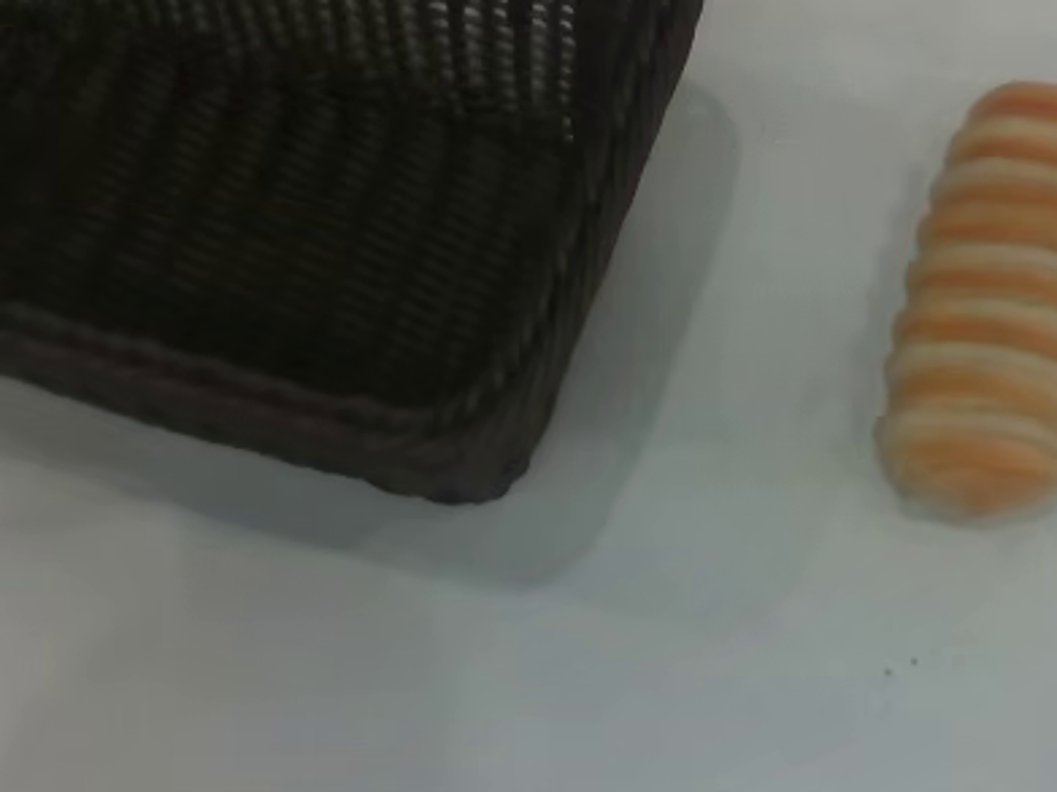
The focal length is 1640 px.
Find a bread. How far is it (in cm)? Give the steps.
Pixel: (1006, 295)
Opposite edges: (966, 517), (1052, 85)
Apparent span = sqrt((1052 - 966)**2 + (517 - 85)**2) = 440 px
Actual span ~ 14.1 cm
Distance from the camera = focal length * actual span / apparent span = 1640 * 14.1 / 440 = 52.6 cm
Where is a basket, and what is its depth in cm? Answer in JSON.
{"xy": [233, 122], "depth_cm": 57.6}
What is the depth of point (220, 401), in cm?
44.6
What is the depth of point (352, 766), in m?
0.498
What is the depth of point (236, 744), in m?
0.504
